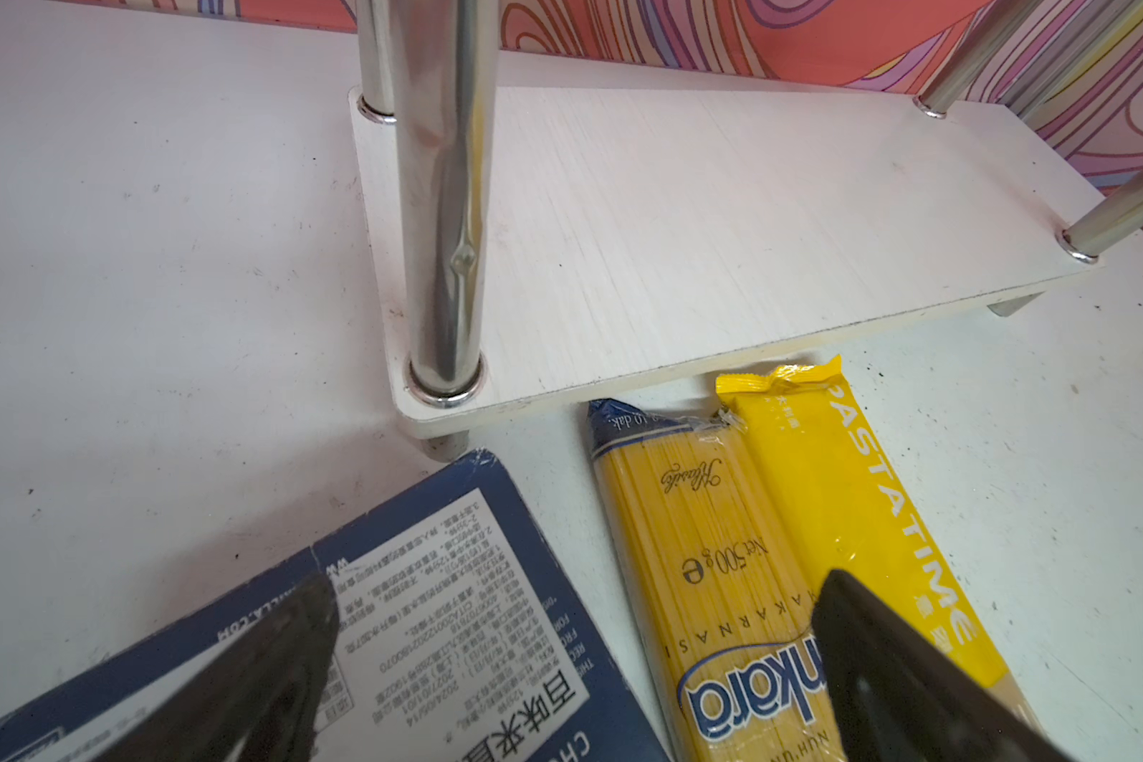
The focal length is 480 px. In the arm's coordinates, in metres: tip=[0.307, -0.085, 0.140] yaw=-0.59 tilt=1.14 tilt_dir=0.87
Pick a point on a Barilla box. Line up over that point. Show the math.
Barilla box: at (476, 677)
Going straight down, the gripper lands at: (523, 644)
Error right in the picture ≈ -0.013 m
Error up in the picture ≈ -0.008 m
Picture right, in the arm's axes = (cos(yaw), sin(yaw)) = (cos(-0.59), sin(-0.59)) = (0.831, -0.556)
Picture up, in the arm's axes = (-sin(yaw), cos(yaw)) = (0.556, 0.831)
Move = error right · picture right + error up · picture up = -0.013 · (0.831, -0.556) + (-0.008) · (0.556, 0.831) = (-0.015, 0.001) m
Target = tip + move = (0.307, -0.085) + (-0.015, 0.001) = (0.292, -0.084) m
Distance to move = √((-0.015)² + 0.001²) = 0.015 m
Already lined up (within 0.02 m)? 0.015 < 0.02, so yes
